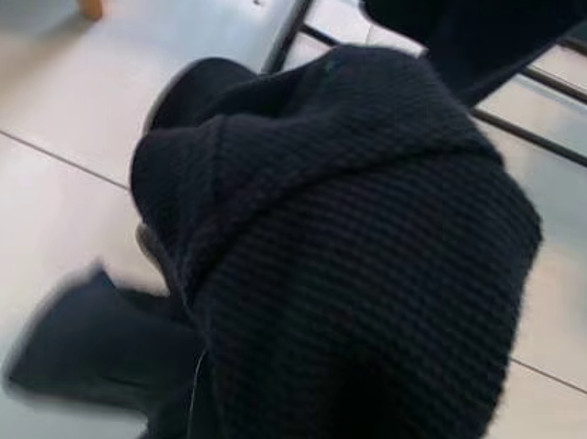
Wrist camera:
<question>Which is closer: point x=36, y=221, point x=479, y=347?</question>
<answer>point x=479, y=347</answer>
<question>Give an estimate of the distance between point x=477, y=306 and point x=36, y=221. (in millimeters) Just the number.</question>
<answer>727</answer>
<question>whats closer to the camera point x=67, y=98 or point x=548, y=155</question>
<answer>point x=67, y=98</answer>
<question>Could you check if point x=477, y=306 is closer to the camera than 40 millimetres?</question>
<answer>no</answer>
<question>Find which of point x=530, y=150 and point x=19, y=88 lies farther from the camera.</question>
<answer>point x=530, y=150</answer>
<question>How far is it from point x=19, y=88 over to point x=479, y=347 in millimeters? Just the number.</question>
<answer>803</answer>
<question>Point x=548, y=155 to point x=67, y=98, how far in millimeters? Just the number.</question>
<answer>758</answer>
